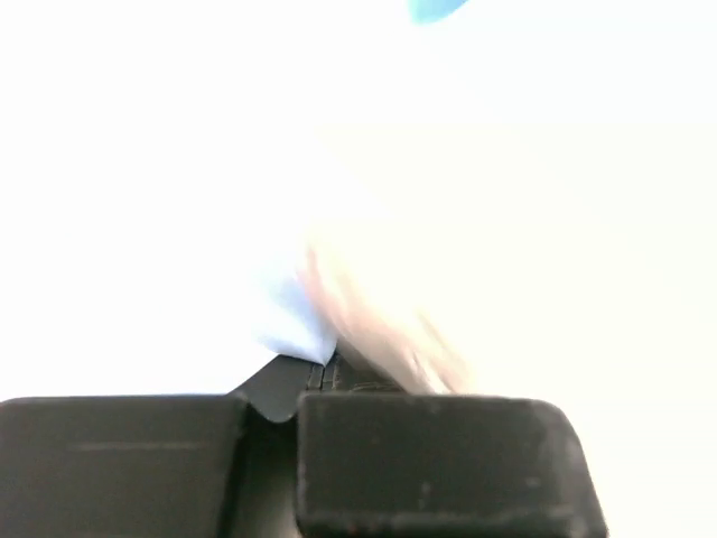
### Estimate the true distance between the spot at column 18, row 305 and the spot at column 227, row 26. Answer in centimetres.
They're about 14.2 cm apart.

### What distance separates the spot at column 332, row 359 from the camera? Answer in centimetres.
Its depth is about 10.1 cm.

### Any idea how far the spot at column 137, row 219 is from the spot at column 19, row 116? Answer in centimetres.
~5.5 cm

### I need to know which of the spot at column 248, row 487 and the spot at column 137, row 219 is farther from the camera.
The spot at column 137, row 219 is the farther one.

